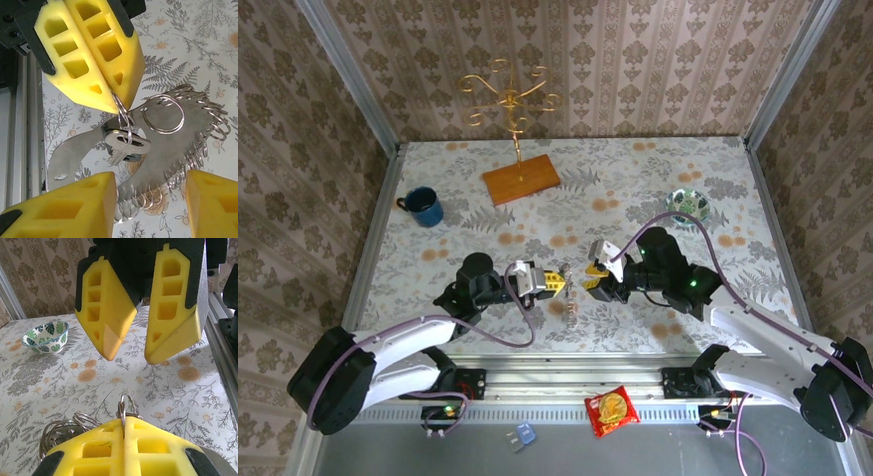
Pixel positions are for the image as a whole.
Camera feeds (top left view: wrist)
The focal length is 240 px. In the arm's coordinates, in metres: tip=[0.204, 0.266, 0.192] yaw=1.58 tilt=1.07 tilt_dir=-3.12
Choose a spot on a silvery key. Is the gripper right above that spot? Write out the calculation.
Silvery key: at (127, 144)
Spot straight below the gripper: (156, 231)
Gap right in the image: about -0.014 m
Gap up in the image: about 0.028 m
Image right, in the arm's axes = (cos(yaw), sin(yaw)) = (cos(1.58), sin(1.58)) = (-0.009, 1.000)
Image up, in the arm's axes = (-sin(yaw), cos(yaw)) = (-1.000, -0.009)
Move = gap right * image right + gap up * image up = -0.014 * (-0.009, 1.000) + 0.028 * (-1.000, -0.009) = (-0.028, -0.014) m
Target = tip + move = (0.204, 0.266) + (-0.028, -0.014) = (0.176, 0.252) m
Distance to move = sqrt((-0.028)^2 + (-0.014)^2) = 0.031 m
Lined up (within 0.02 m)? 0.031 >= 0.02, so no
